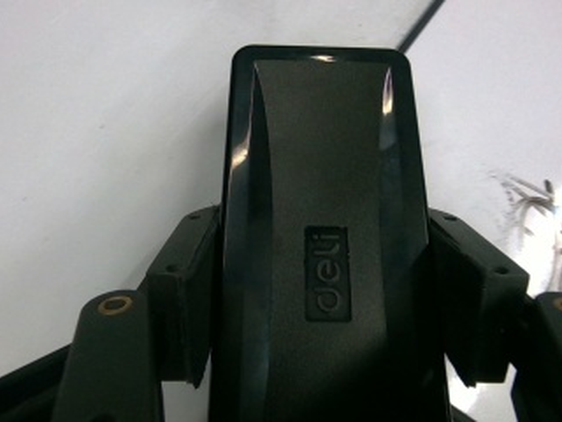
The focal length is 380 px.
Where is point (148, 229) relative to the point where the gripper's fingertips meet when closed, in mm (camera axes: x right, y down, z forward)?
(-54, -2, 11)

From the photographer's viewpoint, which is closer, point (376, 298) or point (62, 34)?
point (376, 298)

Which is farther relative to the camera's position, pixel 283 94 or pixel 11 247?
pixel 11 247

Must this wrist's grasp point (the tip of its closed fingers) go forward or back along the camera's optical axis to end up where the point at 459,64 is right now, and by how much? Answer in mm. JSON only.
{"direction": "forward", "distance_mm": 25}

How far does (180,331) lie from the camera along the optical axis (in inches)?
2.53

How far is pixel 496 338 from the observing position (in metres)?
0.064

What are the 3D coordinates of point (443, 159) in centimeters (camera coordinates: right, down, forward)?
(5.4, -1.7, 12.6)

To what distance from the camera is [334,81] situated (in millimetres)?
89

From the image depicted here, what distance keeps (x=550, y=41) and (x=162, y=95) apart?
14.7cm

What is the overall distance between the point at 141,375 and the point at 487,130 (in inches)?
5.10

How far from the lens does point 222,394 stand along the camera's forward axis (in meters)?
0.068

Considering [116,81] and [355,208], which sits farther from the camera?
[116,81]

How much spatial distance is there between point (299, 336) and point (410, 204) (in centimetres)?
3.6

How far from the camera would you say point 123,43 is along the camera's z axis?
149 mm

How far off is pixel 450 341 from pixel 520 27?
0.133m

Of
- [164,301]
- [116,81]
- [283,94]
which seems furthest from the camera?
[116,81]

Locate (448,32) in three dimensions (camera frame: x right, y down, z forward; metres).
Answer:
(0.064, -0.068, 0.143)

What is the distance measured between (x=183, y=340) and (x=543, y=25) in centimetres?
16.9

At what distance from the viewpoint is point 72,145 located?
0.444 feet

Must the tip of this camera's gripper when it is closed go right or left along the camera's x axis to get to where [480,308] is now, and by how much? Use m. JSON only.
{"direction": "right", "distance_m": 0.022}

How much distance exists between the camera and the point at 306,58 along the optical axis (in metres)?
0.091

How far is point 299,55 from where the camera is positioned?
0.091 m

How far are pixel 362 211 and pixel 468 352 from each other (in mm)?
32

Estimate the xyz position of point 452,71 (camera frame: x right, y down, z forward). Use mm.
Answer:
(62, -51, 138)

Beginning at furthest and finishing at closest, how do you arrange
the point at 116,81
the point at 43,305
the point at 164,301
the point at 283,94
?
the point at 116,81 > the point at 43,305 > the point at 283,94 > the point at 164,301

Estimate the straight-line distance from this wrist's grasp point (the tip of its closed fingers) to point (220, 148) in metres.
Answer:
0.048

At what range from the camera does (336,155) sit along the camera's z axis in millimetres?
83
